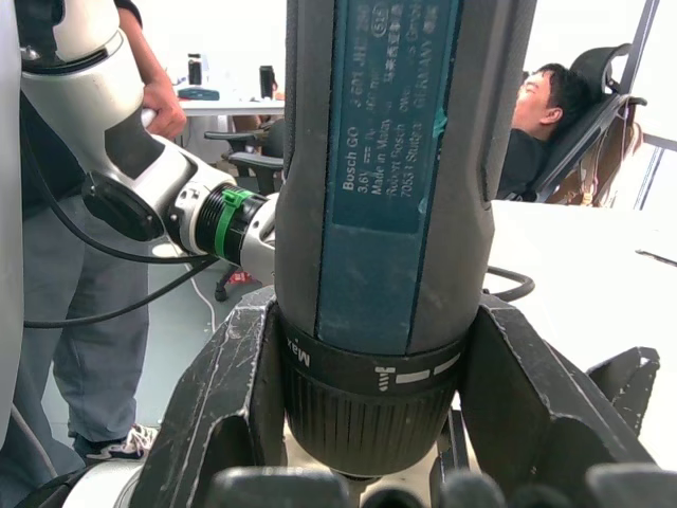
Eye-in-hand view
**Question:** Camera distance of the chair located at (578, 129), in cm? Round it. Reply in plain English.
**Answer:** Relative to the camera, the chair located at (578, 129) sits at a depth of 111 centimetres.

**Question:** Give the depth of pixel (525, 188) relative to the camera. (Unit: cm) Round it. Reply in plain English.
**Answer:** The camera sees pixel (525, 188) at a depth of 116 centimetres.

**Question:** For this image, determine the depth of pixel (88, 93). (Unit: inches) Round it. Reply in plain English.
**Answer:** In camera coordinates, pixel (88, 93) has a depth of 10 inches.

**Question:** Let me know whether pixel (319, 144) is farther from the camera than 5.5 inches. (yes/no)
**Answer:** no

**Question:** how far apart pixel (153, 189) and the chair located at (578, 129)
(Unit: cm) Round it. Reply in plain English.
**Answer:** The distance of pixel (153, 189) from the chair located at (578, 129) is about 116 centimetres.

